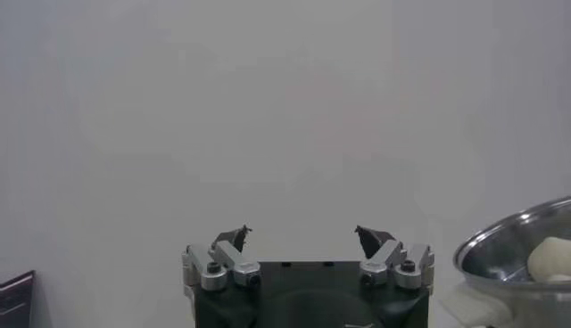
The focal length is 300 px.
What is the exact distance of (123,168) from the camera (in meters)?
0.66

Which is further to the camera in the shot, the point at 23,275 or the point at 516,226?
the point at 23,275

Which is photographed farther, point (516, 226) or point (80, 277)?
point (80, 277)

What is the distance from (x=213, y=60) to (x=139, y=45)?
0.17m

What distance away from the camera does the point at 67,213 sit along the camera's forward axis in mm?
658

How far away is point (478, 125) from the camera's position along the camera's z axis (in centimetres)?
71.0

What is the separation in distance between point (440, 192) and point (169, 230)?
0.63 meters

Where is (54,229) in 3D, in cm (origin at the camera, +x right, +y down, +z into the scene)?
(-52.1, 13.7, 65.8)

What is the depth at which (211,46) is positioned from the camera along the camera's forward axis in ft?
2.21

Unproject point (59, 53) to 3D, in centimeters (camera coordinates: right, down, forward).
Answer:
(-51.6, -26.2, 66.5)

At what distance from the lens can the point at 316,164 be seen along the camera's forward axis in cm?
67.5

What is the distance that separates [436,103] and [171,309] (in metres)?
0.79

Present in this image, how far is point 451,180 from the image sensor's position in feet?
2.25

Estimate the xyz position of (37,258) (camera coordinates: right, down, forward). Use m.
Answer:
(-0.558, 0.203, 0.657)

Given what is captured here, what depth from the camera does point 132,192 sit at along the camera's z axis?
2.168 feet

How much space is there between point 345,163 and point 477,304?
41.2 centimetres

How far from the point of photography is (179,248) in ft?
2.17

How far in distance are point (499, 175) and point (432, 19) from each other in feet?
1.35

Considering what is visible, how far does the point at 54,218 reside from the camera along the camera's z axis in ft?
2.16

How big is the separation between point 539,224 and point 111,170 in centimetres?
80.4

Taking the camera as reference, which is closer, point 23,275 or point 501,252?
point 501,252
